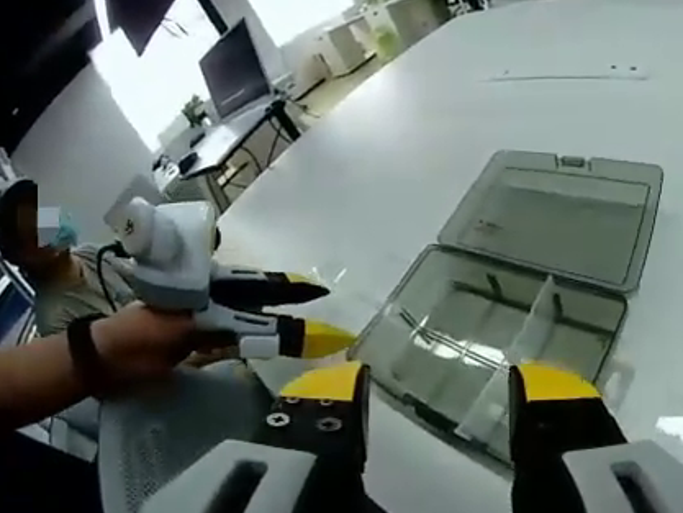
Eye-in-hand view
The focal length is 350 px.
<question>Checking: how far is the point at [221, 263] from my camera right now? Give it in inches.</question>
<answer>23.9 inches</answer>
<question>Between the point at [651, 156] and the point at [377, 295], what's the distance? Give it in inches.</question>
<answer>12.4 inches</answer>
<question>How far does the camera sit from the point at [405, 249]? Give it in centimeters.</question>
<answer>35.7 centimeters</answer>
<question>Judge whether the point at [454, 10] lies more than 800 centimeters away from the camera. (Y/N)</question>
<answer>N</answer>
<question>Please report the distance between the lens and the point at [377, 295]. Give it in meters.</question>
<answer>0.339 meters</answer>
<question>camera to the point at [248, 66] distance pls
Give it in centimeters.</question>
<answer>79.9 centimeters</answer>
